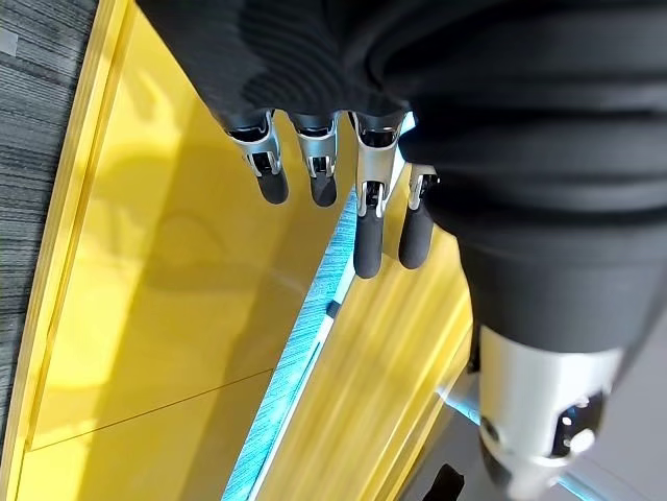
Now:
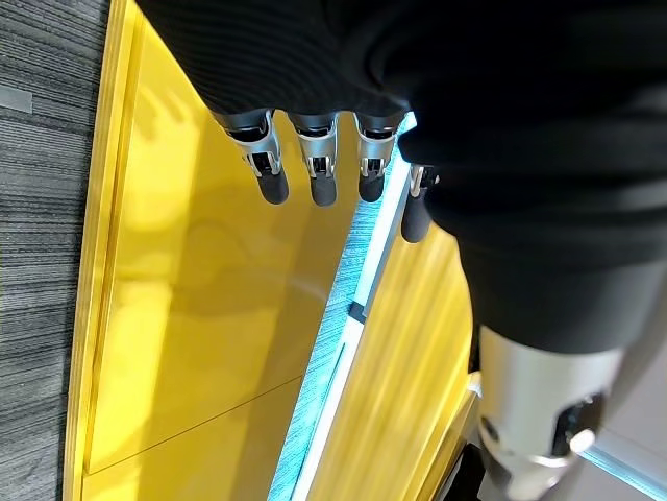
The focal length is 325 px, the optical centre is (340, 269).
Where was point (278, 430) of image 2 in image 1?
[241, 424]
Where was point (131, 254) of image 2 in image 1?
[103, 215]
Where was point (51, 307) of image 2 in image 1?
[11, 268]
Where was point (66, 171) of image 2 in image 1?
[44, 124]
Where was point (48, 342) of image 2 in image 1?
[3, 306]
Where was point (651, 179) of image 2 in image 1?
on the gripper
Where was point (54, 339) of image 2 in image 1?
[11, 303]
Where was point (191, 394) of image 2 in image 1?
[152, 375]
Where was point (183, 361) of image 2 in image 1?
[148, 339]
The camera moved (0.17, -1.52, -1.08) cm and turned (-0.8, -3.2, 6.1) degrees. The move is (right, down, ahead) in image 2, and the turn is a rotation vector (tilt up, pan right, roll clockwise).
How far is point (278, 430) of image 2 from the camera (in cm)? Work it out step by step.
In image 1: (241, 424)
Lens distortion: small
Corrected for the turn = (241, 424) rotated by (0.8, 3.2, -6.1) degrees = (277, 425)
Disparity in y = 425 − 430 = -5 px, too small to triangulate
Depth ≈ 66.2 cm
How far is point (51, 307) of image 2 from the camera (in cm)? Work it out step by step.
In image 1: (11, 268)
Lens distortion: small
Corrected for the turn = (11, 268) rotated by (0.8, 3.2, -6.1) degrees = (47, 296)
Disparity in y = 296 − 307 = -11 px
Pixels from centre = 296 − 269 = 27 px
Depth = (focal length × move down − pixels from centre × move ahead) / disparity = (325 × (-1.52) − 27 × (-1.08)) / (-11) = (-494 − (-29.16)) / (-11) = -464.84 / (-11) = 42.3 cm
